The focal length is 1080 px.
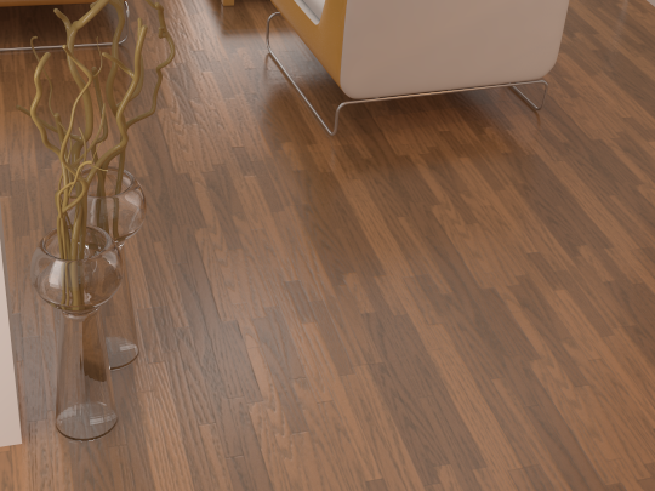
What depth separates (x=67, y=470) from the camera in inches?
102

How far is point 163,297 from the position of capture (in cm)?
314

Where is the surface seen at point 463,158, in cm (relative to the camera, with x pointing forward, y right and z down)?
(392, 50, -32)

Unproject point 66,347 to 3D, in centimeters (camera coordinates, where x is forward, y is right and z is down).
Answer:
(254, -60, 23)

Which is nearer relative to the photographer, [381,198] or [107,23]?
[381,198]

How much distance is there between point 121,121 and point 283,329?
96cm

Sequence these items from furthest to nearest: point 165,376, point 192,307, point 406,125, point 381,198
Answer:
point 406,125 → point 381,198 → point 192,307 → point 165,376

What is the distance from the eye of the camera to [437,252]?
3.42 m

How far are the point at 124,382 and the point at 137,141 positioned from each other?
1242 millimetres

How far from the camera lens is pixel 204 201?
356cm

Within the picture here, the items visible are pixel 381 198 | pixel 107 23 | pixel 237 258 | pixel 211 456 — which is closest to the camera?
pixel 211 456

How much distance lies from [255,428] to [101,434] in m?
0.37

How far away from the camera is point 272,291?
10.5ft

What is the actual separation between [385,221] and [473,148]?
63 centimetres

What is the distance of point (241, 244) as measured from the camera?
11.1ft

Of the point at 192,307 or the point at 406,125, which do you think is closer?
the point at 192,307

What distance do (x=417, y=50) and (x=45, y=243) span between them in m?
1.85

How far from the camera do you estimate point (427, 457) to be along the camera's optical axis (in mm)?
2702

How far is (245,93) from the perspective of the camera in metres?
4.20

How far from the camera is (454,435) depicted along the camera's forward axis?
109 inches

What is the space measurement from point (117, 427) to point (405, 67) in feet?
5.81

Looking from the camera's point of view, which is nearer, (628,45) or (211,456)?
(211,456)

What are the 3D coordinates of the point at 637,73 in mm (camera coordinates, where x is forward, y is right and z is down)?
(4636, 1363, -756)
